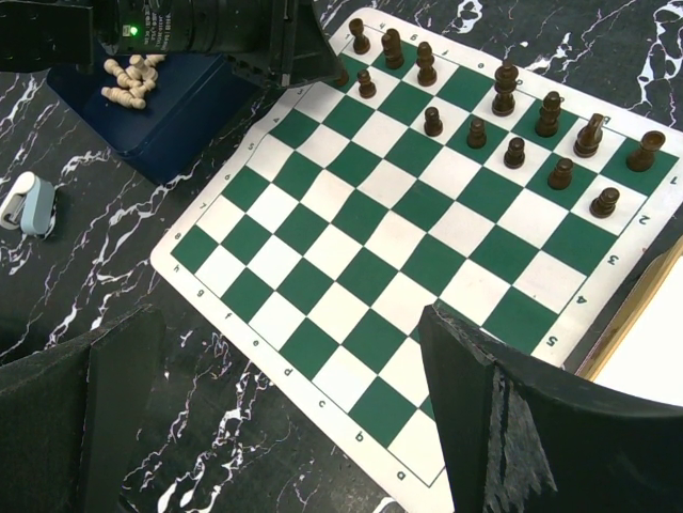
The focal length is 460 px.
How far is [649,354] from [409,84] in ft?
0.93

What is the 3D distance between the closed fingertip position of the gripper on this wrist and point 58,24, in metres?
0.23

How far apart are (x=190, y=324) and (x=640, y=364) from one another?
0.34 meters

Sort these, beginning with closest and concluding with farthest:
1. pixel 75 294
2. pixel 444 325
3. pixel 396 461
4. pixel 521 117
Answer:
pixel 444 325 → pixel 396 461 → pixel 521 117 → pixel 75 294

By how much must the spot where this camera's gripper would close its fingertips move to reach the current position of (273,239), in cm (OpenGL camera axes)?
(-4.3, 3.4, -25.9)

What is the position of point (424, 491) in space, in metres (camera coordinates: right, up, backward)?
(0.056, -0.159, -0.314)

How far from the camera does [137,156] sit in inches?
16.34

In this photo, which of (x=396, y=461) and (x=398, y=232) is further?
(x=398, y=232)

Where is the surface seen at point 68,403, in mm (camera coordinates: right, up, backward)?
(-54, -29, -88)

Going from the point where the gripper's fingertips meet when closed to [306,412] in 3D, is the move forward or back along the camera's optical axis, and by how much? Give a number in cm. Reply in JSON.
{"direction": "forward", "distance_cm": 20.2}

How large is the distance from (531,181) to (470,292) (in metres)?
0.10

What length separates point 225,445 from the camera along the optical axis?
35.8cm

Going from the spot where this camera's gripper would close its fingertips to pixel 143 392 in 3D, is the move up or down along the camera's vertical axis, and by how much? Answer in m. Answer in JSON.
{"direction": "down", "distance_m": 0.020}

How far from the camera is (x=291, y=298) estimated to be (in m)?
0.38

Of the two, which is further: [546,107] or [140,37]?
[546,107]

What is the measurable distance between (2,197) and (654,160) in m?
0.65

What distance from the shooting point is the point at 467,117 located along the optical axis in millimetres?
401

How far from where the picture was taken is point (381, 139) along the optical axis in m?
0.41

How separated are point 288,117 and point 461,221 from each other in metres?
0.20

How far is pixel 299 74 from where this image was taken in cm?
38.3

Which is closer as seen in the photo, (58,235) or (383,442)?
(383,442)

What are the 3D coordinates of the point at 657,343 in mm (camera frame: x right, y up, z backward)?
(205, -57, -310)

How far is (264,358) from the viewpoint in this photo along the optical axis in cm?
37.3

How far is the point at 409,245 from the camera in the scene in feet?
1.23

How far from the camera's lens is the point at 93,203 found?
18.76 inches

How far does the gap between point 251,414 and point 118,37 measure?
280 millimetres

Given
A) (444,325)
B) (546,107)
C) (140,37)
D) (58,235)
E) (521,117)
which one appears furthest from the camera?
(58,235)
